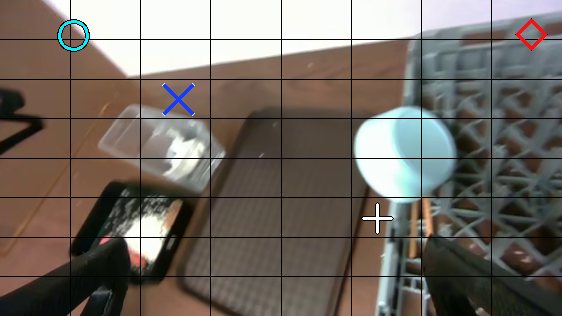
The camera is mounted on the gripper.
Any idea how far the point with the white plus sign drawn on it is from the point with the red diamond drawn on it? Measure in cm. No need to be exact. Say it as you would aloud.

Thirty-four centimetres

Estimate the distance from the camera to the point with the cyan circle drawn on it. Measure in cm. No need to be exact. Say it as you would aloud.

Ninety centimetres

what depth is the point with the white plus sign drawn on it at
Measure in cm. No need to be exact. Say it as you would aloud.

Forty-four centimetres

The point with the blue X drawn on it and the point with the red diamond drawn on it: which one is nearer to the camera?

The point with the red diamond drawn on it

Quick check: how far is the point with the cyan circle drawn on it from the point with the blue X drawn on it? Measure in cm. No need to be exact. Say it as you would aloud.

Forty-three centimetres

